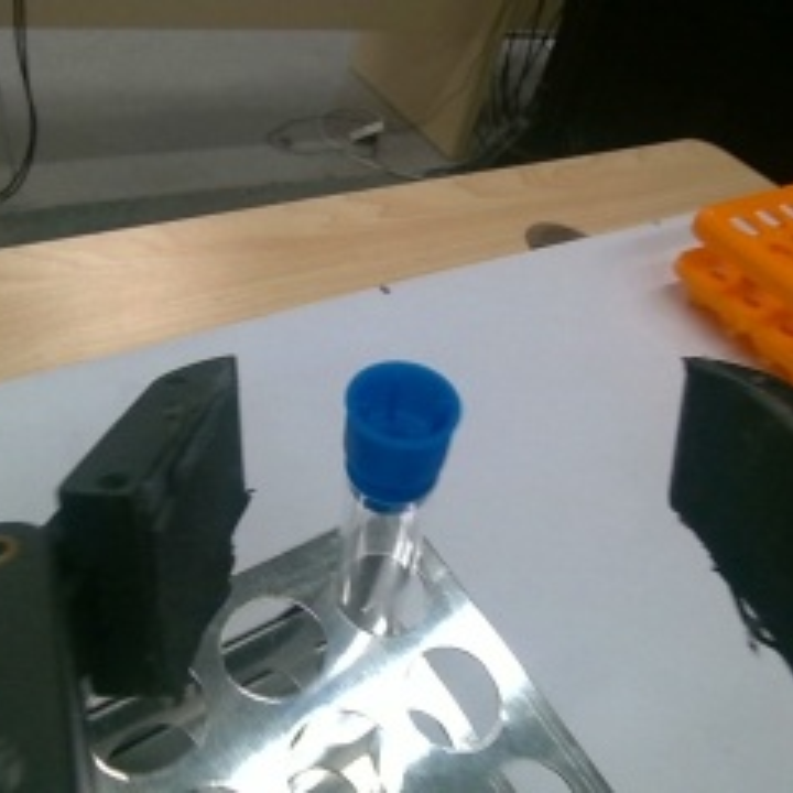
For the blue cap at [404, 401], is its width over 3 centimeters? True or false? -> False
